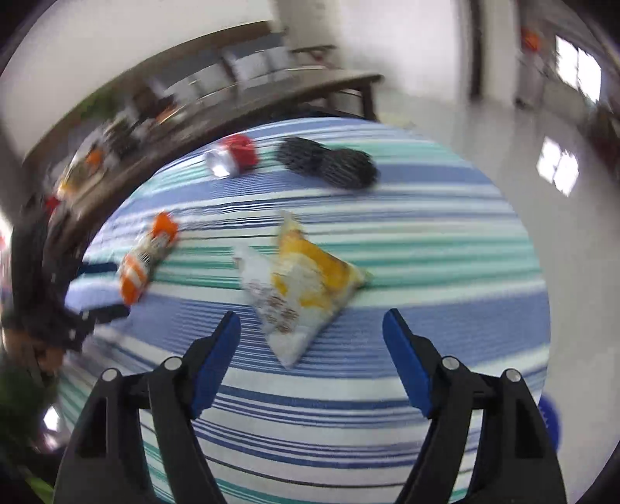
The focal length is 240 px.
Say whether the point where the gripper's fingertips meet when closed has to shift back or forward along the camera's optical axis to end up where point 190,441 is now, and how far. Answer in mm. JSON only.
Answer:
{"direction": "back", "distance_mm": 87}

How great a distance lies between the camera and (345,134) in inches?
14.78

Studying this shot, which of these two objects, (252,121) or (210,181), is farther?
(252,121)

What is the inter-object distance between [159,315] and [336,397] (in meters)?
0.18

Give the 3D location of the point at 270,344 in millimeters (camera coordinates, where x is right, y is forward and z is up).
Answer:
(-26, 160, -62)

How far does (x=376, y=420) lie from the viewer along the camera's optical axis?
0.402 ft

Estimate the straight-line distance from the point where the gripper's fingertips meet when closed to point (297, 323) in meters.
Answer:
0.03

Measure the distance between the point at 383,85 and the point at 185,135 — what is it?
2.55 meters

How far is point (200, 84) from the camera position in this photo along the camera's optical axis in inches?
52.72

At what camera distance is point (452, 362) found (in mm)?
68

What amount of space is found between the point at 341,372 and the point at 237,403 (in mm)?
78

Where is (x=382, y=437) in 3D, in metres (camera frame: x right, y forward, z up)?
(0.048, 0.114, -0.114)

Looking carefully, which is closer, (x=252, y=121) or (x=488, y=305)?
(x=488, y=305)

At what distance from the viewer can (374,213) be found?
239 mm

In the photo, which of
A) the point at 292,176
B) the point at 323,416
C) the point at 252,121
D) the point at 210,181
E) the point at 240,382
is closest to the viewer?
the point at 323,416

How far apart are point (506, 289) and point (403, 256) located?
4.19 inches

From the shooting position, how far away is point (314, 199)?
10.62 inches

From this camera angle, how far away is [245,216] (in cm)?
27.2

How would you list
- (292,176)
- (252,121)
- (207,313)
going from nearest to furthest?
(207,313) → (292,176) → (252,121)

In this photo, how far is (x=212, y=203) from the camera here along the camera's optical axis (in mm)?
304

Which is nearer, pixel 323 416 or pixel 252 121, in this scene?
pixel 323 416

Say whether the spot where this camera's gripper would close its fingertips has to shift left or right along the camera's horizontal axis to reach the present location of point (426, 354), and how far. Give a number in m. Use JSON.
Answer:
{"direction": "right", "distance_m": 0.043}

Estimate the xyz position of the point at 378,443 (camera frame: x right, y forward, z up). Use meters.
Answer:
(0.045, 0.111, -0.118)

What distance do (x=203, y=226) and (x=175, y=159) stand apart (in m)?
0.30

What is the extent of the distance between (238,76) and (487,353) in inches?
86.07

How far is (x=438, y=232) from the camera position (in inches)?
8.24

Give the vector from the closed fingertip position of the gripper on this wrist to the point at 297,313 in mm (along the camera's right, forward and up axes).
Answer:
(-7, 26, -1)
